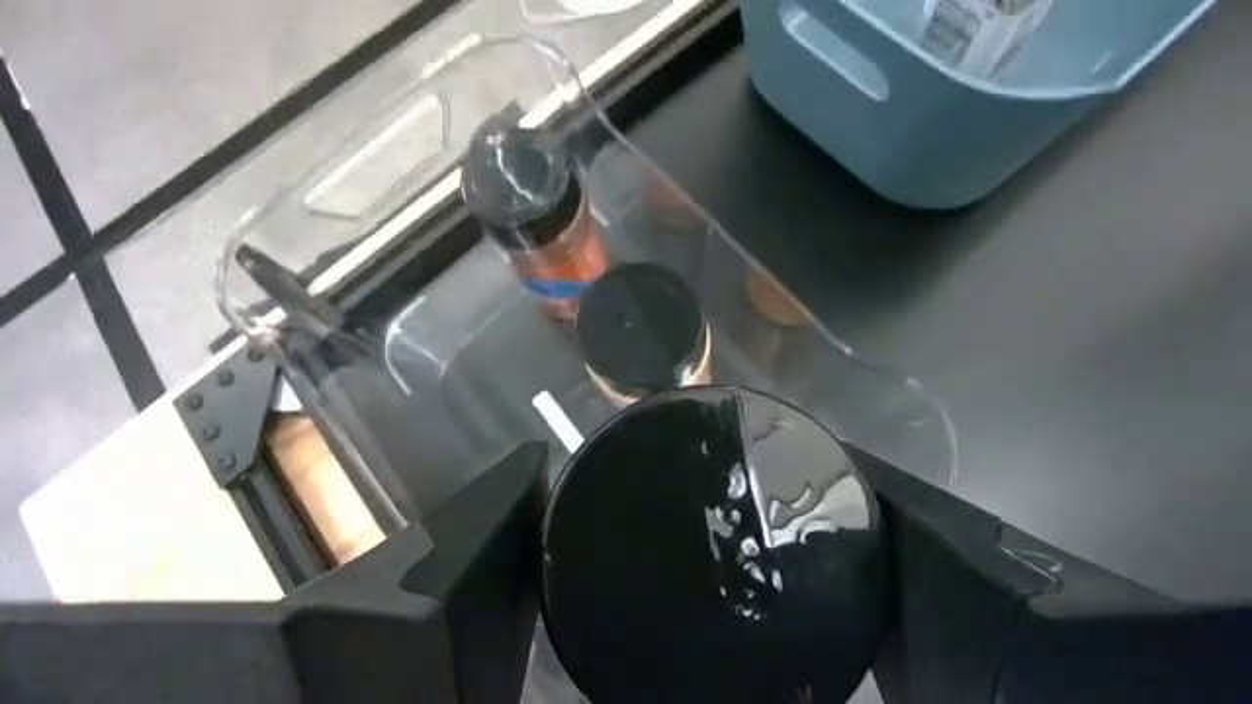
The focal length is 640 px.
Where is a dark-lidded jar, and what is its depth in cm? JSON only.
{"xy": [523, 194], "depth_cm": 24.0}
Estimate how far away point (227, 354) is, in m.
0.34
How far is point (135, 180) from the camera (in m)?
1.55
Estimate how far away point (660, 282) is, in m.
0.22
